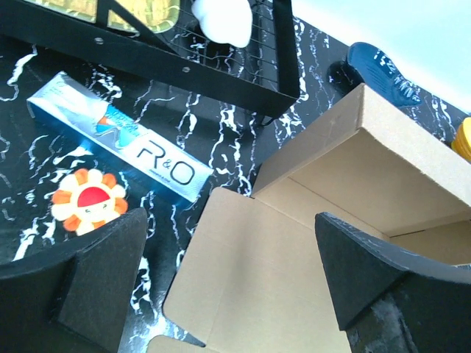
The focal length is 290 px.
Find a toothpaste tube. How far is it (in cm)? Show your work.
Location: (64, 106)
Endpoints: (39, 89), (199, 193)
Size in the image = √((199 - 39)² + (193 - 89)²) = 191 px
True size ≈ 18.3 cm
Depth = focal length · true size / size in the image = 290 · 18.3 / 191 = 27.8 cm
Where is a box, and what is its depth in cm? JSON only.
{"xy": [249, 292], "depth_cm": 33.1}
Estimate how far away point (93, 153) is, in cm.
30.7
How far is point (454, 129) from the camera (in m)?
0.720
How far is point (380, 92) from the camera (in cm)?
60.7
